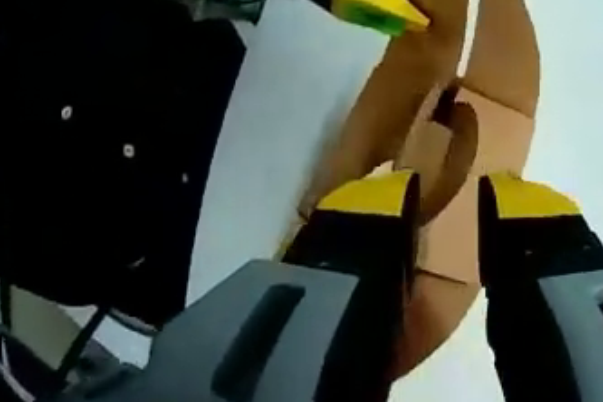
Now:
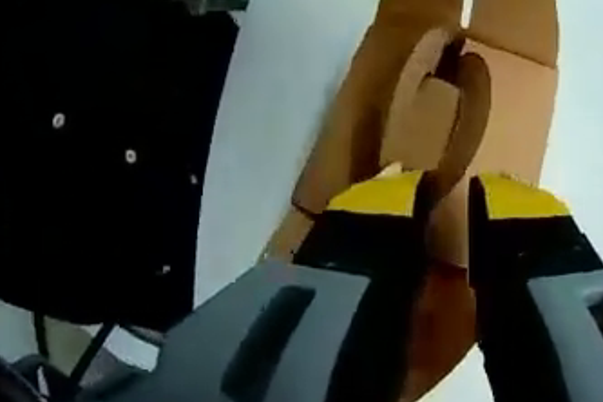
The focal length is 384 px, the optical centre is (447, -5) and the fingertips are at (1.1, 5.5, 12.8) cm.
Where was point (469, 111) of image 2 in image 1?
[458, 151]
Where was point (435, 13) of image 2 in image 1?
[436, 62]
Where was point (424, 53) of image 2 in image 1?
[425, 99]
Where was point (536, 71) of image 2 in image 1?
[517, 119]
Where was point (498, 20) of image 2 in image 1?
[489, 73]
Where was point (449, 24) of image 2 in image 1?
[447, 73]
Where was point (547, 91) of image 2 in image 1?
[524, 137]
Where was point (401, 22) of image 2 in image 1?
[405, 67]
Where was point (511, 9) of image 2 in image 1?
[500, 64]
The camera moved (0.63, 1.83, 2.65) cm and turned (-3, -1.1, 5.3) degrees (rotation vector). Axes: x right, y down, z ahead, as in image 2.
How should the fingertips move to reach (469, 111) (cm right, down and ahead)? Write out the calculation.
In image 1: (458, 151)
Lens distortion: too large to triangulate
Depth ≈ 15.9 cm
Right of the camera ≈ 0.9 cm
Down from the camera ≈ 5.0 cm
From the fingertips = (right, down, depth) − fingertips = (0.9, 5.0, 15.9) − (1.1, 5.5, 12.8) = (-0.2, -0.5, 3.1) cm
If I closed now, would that point be between the fingertips? no
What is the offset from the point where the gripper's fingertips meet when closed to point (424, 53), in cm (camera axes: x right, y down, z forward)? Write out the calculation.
In image 1: (425, 99)
Lens distortion: too large to triangulate
Depth ≈ 16.7 cm
Right of the camera = (x − centre x) × depth ÷ focal length = (424 − 447) × 16.7 ÷ 384 = -1.0 cm
Down from the camera = (y − centre y) × depth ÷ focal length = (53 − (-5)) × 16.7 ÷ 384 = 2.5 cm
From the fingertips = (right, down, depth) − fingertips = (-1.0, 2.5, 16.7) − (1.1, 5.5, 12.8) = (-2.1, -3.0, 3.9) cm
If I closed now, would that point be between the fingertips? no
